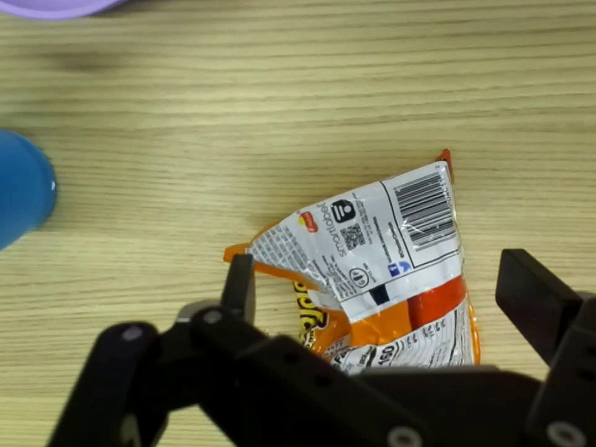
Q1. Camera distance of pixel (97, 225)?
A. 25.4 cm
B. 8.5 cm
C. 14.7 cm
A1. A. 25.4 cm

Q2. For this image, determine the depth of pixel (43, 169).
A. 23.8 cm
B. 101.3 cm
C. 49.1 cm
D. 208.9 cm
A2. A. 23.8 cm

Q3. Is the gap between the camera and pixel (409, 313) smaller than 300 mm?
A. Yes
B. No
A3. A. Yes

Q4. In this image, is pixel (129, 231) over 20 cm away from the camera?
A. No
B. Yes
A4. B. Yes

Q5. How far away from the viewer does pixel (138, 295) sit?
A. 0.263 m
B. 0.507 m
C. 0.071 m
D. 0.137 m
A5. A. 0.263 m

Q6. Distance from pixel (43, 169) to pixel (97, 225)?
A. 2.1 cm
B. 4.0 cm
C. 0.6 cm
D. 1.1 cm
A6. B. 4.0 cm

